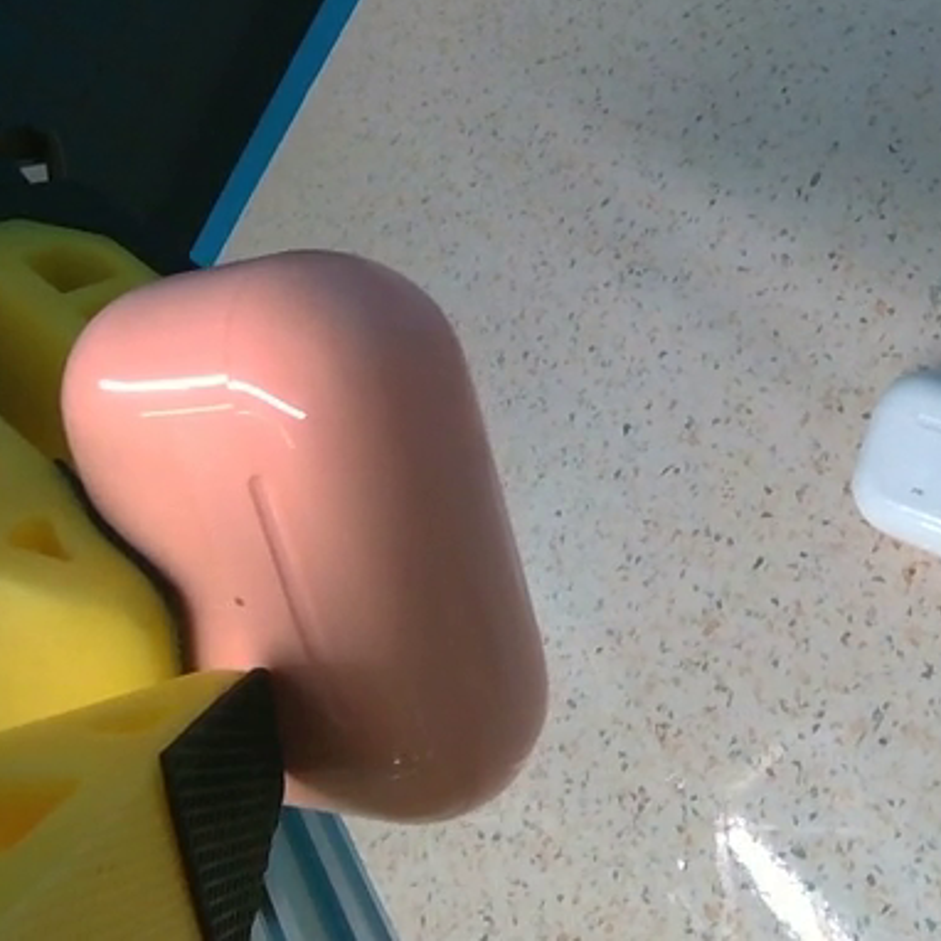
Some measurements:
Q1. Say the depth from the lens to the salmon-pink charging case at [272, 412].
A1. 8.0 centimetres

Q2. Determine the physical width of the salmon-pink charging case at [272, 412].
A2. 3.2 centimetres

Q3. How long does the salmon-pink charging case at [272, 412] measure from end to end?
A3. 5.4 centimetres

